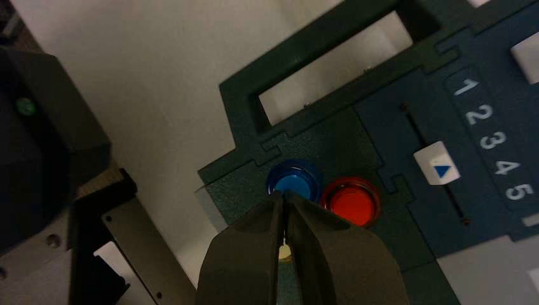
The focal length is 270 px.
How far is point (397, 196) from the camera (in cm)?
14.9
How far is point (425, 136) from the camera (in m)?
0.140
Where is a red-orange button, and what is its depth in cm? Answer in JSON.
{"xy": [351, 199], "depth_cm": 14.7}
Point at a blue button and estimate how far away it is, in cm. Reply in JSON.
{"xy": [293, 180], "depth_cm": 15.1}
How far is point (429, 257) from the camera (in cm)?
15.3
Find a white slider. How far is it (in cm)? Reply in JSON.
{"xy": [437, 162], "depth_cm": 12.8}
